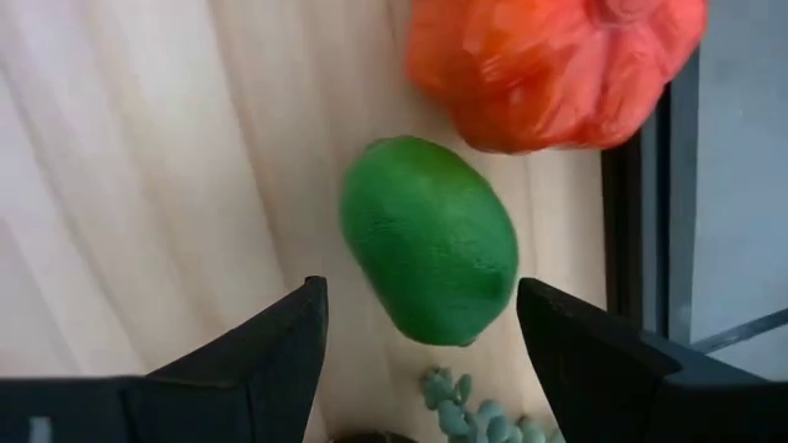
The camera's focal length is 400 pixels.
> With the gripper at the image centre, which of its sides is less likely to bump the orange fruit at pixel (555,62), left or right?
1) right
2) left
2)
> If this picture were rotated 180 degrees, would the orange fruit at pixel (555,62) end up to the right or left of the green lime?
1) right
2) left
2)
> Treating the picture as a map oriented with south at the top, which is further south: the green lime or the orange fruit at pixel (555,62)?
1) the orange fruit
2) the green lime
1)
